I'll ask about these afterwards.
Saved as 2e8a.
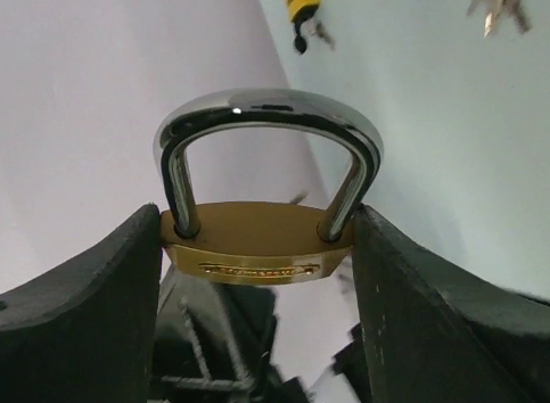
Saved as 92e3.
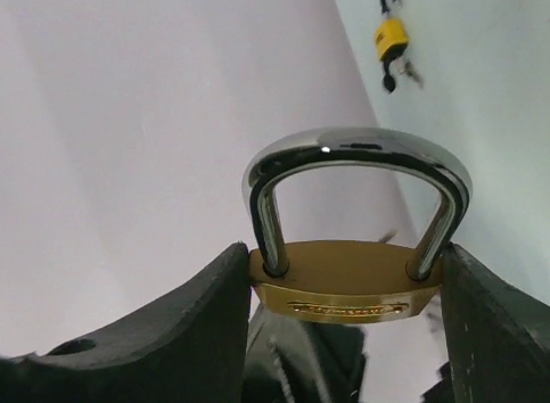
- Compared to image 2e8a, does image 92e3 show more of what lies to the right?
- no
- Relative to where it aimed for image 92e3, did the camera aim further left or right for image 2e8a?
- right
